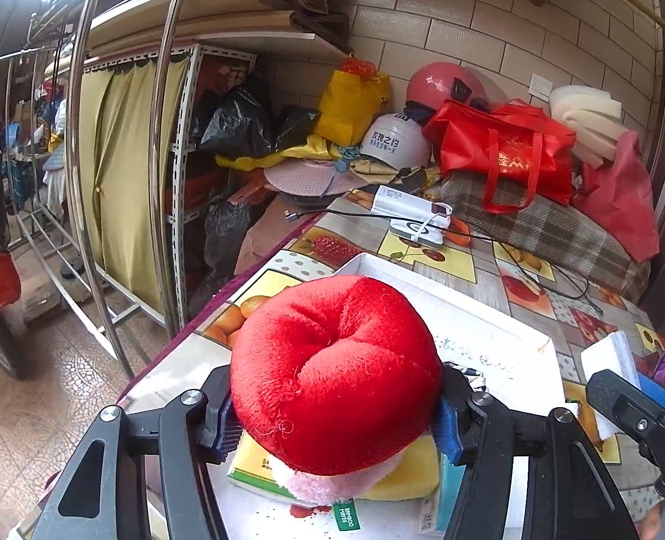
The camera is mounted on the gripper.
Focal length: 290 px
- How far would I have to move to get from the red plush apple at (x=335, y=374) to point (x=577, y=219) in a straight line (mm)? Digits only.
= 819
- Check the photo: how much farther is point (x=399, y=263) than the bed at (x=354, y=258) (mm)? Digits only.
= not in view
